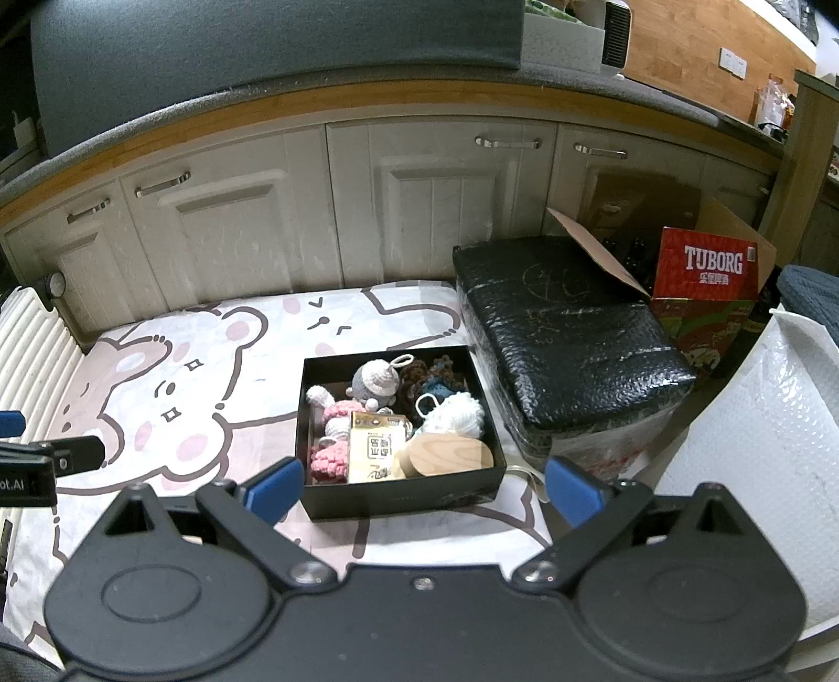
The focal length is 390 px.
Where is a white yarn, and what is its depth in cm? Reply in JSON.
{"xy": [459, 415], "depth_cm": 39.0}
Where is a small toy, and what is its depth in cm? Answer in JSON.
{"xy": [374, 387], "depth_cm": 43.0}
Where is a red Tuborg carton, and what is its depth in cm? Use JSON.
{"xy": [712, 270], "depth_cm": 49.4}
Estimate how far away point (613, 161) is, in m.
0.55
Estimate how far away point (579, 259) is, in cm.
57.9
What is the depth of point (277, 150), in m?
0.47
